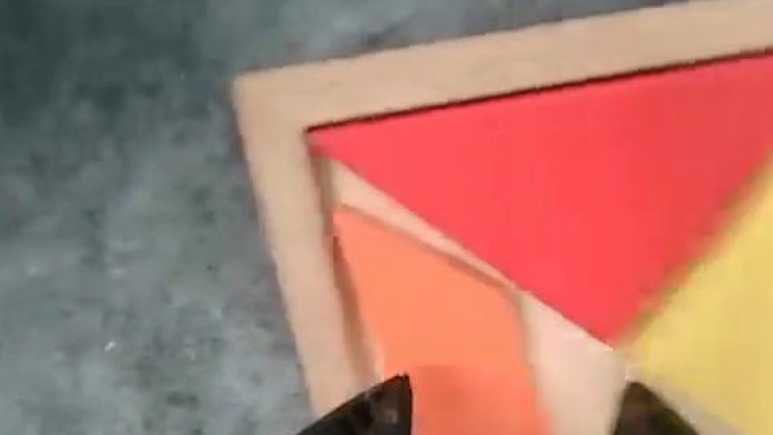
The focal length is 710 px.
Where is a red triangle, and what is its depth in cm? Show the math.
Position in the image: (588, 192)
Edges: (587, 80), (629, 325)
Apparent span = sqrt((629 - 587)**2 + (325 - 80)**2) = 249 px
Physical span ~ 4.7 cm
Depth = focal length * physical span / apparent span = 710 * 4.7 / 249 = 13.4 cm
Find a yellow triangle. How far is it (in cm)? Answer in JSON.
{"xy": [762, 337], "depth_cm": 14.2}
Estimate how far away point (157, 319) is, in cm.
13.2
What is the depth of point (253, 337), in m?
0.136
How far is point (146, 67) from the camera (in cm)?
11.8
